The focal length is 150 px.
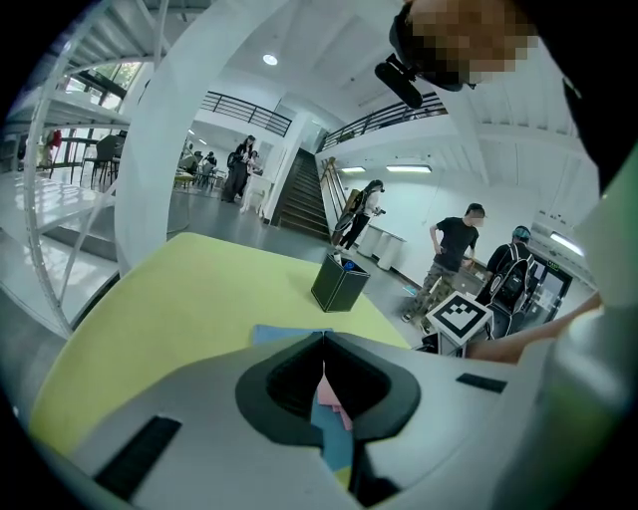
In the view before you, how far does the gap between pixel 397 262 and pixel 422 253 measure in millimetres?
592

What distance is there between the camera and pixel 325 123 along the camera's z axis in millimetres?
4477

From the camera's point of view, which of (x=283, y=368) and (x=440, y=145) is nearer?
(x=283, y=368)

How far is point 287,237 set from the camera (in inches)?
93.94

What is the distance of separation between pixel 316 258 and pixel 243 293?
1.822 m

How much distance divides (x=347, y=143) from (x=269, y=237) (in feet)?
11.581

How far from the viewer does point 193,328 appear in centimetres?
16.7

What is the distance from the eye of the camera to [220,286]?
271mm

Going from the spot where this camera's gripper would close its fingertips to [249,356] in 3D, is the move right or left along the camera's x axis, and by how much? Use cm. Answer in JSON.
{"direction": "left", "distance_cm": 4.6}

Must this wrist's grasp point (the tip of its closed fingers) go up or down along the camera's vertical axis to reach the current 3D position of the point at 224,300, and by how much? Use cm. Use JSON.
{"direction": "down", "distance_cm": 2.8}

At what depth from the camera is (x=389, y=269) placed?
3.197 meters

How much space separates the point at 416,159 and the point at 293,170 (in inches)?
106.89

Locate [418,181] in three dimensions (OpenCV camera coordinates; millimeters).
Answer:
(2276, -1750, 2953)

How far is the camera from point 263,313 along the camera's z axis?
0.862 ft

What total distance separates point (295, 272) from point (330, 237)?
2974 mm

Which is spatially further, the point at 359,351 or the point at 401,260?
the point at 401,260

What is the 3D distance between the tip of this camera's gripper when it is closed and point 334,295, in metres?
0.220

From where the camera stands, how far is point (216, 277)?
28.8 cm

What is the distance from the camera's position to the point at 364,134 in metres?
2.990

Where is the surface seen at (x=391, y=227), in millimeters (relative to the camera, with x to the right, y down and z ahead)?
(1700, -696, 3408)

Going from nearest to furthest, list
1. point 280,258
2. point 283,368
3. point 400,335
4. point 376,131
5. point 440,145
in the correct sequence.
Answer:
point 283,368 < point 400,335 < point 280,258 < point 440,145 < point 376,131

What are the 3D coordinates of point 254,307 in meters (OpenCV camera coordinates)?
(-0.126, 0.097, 0.265)

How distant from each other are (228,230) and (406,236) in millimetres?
3346

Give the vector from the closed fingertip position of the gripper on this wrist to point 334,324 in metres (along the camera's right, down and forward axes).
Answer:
(0.022, 0.095, 0.201)

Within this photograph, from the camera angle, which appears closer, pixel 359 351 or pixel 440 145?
pixel 359 351

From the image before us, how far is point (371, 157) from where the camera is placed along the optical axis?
3527 mm

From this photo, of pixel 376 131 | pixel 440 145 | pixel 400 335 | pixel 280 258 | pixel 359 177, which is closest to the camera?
pixel 400 335
